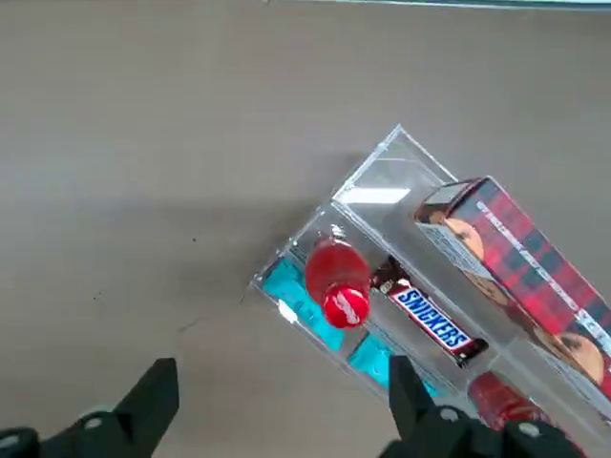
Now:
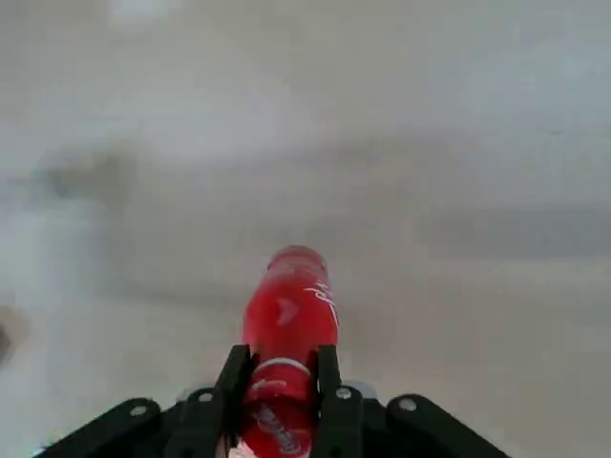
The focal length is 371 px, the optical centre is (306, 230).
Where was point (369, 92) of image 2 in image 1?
[55, 184]
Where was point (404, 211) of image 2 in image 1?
[80, 291]
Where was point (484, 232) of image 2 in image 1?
[145, 314]
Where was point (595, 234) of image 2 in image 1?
[222, 320]
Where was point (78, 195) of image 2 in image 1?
out of view
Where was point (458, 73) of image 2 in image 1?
[126, 183]
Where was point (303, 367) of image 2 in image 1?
moved
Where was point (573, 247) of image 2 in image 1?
[209, 330]
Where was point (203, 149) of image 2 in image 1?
out of view
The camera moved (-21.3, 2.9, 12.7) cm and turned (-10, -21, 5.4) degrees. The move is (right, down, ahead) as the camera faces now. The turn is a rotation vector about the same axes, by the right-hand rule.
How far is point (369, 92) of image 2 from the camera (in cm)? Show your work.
Same point in image 1: (55, 184)
Lens distortion: small
Corrected for the turn = (55, 184) rotated by (10, 21, -5.4) degrees = (210, 143)
Disparity in x = 210 - 369 = -159 px
Pixels from centre = 210 - 306 = -96 px
Depth = (focal length * move right - pixels from centre * move ahead) / disparity = (371 * (-21.3) - (-96) * 12.7) / (-159) = (-7902.3 - (-1219.2)) / (-159) = -6683.1 / (-159) = 42.0 cm
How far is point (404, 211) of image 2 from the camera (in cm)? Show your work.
Same point in image 1: (80, 291)
Lens distortion: small
Corrected for the turn = (80, 291) rotated by (10, 21, -5.4) degrees = (243, 234)
Disparity in x = 243 - 404 = -161 px
Pixels from centre = 243 - 306 = -63 px
Depth = (focal length * move right - pixels from centre * move ahead) / disparity = (371 * (-21.3) - (-63) * 12.7) / (-161) = (-7902.3 - (-800.1)) / (-161) = -7102.2 / (-161) = 44.1 cm
